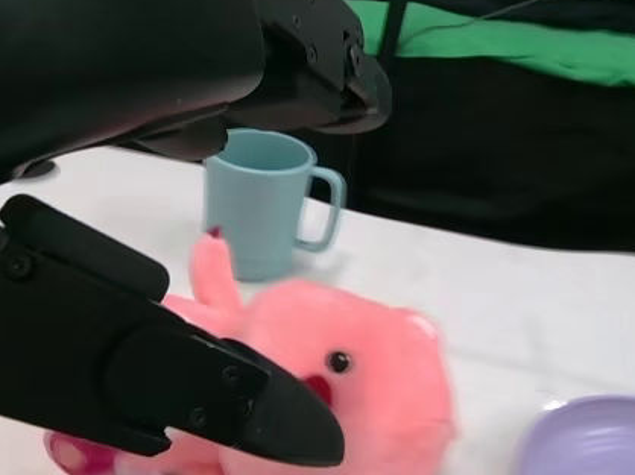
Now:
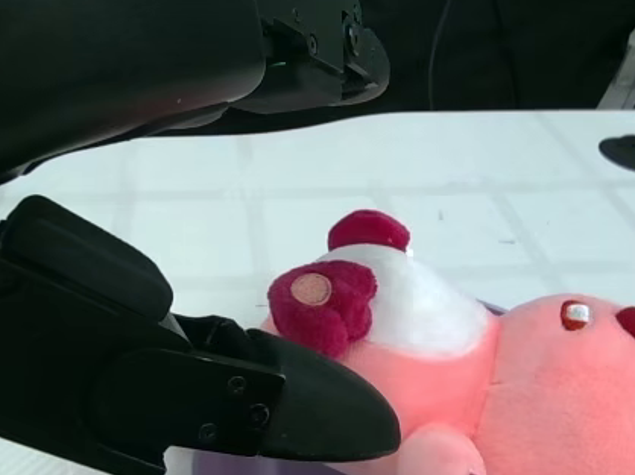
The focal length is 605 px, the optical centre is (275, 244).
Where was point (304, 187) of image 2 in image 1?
[569, 302]
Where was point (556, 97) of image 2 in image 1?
out of view
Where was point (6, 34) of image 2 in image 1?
on the gripper
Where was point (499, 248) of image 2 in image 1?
out of view
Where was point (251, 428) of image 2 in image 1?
on the gripper
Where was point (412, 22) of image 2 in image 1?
out of view
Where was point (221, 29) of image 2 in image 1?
on the gripper
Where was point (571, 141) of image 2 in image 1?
out of view
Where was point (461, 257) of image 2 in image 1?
out of view
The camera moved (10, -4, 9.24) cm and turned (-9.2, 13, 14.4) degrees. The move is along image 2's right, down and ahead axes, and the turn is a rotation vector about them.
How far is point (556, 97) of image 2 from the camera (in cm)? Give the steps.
Same point in image 1: out of view, so can't triangulate
Depth ~ 84.7 cm
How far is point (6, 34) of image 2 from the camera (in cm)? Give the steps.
Same point in image 1: it moves with the camera, so can't triangulate
Depth ~ 6.0 cm
